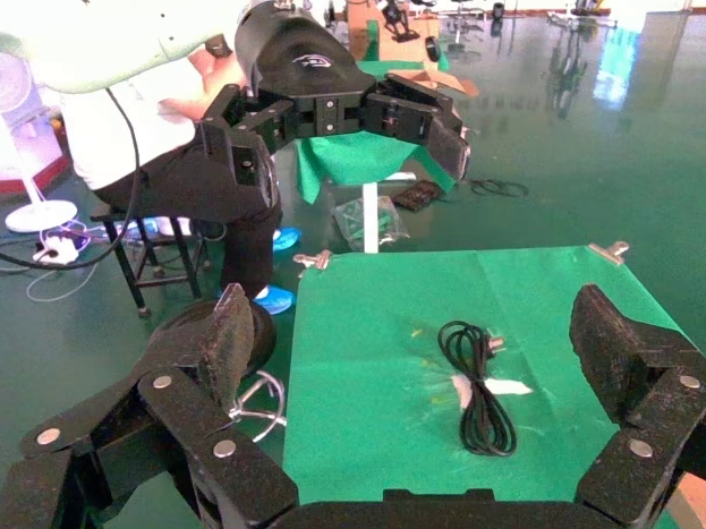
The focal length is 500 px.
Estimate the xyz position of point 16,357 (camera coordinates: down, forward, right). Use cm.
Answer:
(36.1, 196.6, -130.3)

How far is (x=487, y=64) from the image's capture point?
4.791 m

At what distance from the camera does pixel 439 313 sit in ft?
2.632

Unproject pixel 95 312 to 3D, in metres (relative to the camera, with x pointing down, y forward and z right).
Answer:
(0.207, 2.193, -1.114)

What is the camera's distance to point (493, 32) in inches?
208.88

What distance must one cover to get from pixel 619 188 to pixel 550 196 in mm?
434

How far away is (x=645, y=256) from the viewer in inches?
87.84

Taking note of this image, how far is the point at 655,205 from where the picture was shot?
2.603 meters

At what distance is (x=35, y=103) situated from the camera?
2.778 m

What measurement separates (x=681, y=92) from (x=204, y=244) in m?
4.104

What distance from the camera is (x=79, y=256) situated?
247.6 centimetres

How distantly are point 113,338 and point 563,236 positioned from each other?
2.095m

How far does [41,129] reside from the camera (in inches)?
117.22

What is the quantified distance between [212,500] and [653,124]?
4269 mm

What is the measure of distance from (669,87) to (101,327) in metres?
4.702

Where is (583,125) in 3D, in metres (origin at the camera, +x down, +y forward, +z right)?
(-1.043, 3.605, 1.722)

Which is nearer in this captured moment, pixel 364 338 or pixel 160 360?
pixel 160 360

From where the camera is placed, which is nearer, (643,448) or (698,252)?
(643,448)

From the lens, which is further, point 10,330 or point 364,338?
point 10,330

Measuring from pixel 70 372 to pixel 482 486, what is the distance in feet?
5.961

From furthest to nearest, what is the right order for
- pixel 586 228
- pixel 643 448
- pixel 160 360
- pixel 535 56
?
pixel 535 56 > pixel 586 228 > pixel 160 360 > pixel 643 448

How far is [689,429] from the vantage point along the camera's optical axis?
80 millimetres

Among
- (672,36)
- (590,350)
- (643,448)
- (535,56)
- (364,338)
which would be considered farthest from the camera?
(672,36)
